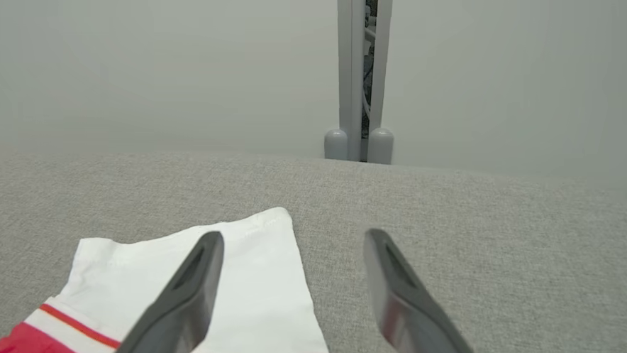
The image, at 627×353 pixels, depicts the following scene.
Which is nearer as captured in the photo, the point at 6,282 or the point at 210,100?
the point at 6,282

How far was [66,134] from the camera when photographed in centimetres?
69.1

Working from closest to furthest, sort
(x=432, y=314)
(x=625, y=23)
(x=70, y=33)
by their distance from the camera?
(x=432, y=314), (x=625, y=23), (x=70, y=33)

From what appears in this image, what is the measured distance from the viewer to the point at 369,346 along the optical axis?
0.162m

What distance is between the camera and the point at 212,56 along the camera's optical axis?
54.1cm

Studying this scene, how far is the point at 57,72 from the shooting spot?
60.7 cm

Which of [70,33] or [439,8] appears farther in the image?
[70,33]

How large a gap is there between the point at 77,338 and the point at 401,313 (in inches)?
6.62

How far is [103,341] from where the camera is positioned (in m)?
0.160

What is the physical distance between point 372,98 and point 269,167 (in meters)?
0.289

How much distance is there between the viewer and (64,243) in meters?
0.229

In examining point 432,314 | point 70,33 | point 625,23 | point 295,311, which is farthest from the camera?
point 70,33

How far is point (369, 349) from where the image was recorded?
0.527 feet

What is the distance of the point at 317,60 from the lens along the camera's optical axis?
518mm

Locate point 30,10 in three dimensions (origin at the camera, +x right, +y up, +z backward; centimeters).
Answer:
(-45.7, 26.9, -54.6)

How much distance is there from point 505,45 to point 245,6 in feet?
1.120

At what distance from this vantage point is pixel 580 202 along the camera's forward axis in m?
0.257

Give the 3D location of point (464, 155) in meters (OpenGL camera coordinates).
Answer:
(0.233, 0.032, -0.566)

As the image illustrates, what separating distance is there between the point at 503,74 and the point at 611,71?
0.122m

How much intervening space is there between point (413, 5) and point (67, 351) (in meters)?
0.493

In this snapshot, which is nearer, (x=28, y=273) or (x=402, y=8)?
(x=28, y=273)

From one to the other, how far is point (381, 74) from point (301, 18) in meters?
0.136

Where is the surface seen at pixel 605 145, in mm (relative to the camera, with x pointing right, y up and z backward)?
(405, 42, -510)
